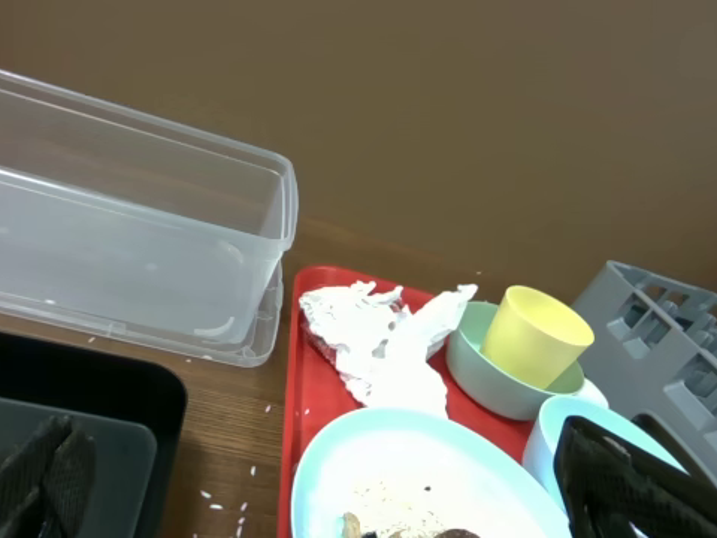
The z-distance from the camera to the surface at <341, 317> is 40.9 centimeters.
The segment joining the surface at <341, 317> and the surface at <14, 47> has a length of 46.4 centimeters.
Checking the surface at <538, 241> against the surface at <14, 47>, the one with less depth is the surface at <14, 47>.
